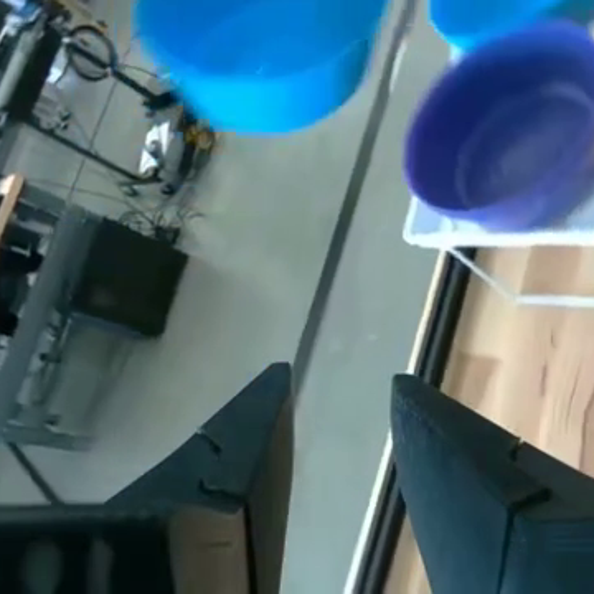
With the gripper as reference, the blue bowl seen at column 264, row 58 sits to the left.
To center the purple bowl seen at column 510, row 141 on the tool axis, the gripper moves one hundred twenty-six millimetres to the right and thirty-six millimetres up.
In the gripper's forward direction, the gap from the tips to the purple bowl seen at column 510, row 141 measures two hundred fifty-five millimetres.
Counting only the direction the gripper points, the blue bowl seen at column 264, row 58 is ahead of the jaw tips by one hundred eighty millimetres.
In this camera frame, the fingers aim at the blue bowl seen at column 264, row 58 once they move up.
